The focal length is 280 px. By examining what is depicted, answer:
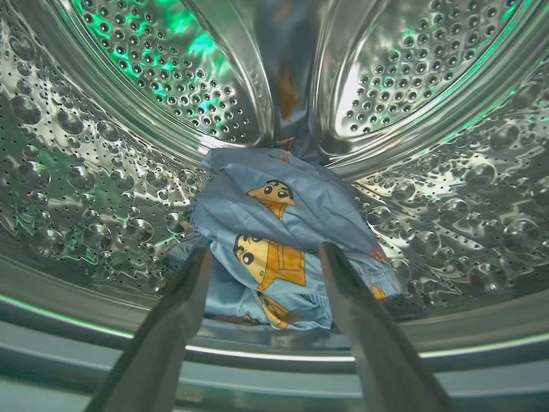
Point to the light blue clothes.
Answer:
(282, 217)

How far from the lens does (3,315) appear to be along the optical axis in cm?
12.3

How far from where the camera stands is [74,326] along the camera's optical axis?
0.142 m

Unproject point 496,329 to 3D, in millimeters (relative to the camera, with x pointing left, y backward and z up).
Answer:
(-100, -129, -56)

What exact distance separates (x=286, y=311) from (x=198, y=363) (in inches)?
2.26

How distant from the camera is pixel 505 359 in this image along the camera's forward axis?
121mm

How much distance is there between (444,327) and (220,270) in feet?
0.426

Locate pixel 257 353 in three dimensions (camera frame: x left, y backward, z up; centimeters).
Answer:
(1.0, -16.1, -8.4)

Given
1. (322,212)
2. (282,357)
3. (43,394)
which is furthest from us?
(322,212)

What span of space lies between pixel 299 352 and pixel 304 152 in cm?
23.5

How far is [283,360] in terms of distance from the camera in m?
0.159

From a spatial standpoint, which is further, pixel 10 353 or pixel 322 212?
pixel 322 212

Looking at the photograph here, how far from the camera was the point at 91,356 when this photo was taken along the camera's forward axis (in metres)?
0.138

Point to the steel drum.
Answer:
(66, 142)

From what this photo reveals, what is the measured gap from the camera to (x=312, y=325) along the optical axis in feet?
0.543

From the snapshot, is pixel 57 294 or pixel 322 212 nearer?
pixel 57 294

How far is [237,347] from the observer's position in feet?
0.534

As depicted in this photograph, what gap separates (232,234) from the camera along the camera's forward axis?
7.08 inches
